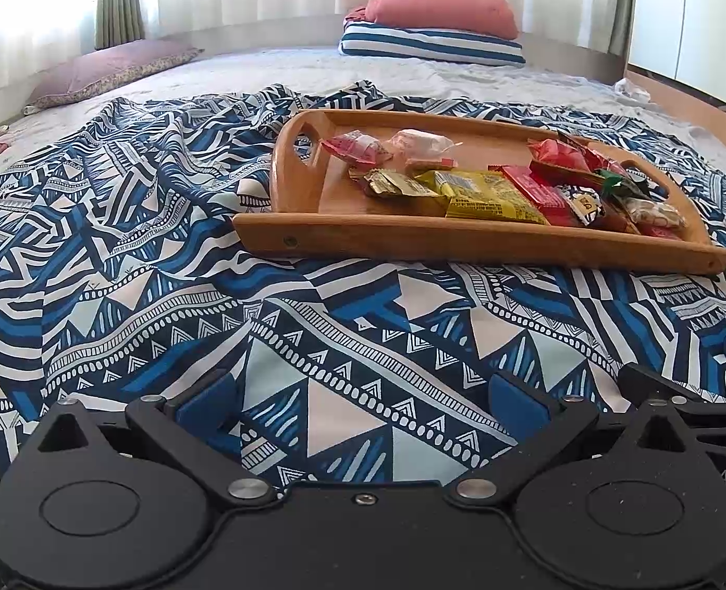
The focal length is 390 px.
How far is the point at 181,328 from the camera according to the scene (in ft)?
0.529

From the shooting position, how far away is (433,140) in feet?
1.012

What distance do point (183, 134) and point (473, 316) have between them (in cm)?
34.1

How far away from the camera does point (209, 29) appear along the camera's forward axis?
1.303 m

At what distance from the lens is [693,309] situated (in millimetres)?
191

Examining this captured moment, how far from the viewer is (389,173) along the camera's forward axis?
0.853 ft

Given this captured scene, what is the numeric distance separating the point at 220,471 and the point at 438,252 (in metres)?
0.172

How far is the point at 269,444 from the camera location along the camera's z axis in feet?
0.410

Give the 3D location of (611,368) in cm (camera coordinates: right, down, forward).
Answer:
(12.1, 3.7, 15.9)

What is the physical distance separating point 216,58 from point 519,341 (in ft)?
5.165

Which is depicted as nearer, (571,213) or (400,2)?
(571,213)

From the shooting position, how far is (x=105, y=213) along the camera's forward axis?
24.9 cm

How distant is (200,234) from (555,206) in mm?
230

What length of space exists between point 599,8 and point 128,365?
203.7 cm

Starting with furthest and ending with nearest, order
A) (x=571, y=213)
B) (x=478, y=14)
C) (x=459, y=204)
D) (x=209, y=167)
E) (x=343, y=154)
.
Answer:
(x=478, y=14) → (x=209, y=167) → (x=343, y=154) → (x=571, y=213) → (x=459, y=204)

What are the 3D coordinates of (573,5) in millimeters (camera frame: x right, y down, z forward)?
(935, -1273, 1174)

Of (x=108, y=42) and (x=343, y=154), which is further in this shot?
(x=108, y=42)

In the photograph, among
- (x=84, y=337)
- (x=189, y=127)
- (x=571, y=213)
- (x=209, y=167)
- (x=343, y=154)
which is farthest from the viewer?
(x=189, y=127)

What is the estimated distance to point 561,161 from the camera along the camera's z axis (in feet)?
0.898

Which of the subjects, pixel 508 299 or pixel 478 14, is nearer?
pixel 508 299

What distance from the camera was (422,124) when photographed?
0.393m

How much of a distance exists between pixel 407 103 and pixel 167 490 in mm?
517

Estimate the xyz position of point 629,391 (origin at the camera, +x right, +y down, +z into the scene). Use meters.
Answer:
(0.117, 0.043, 0.138)
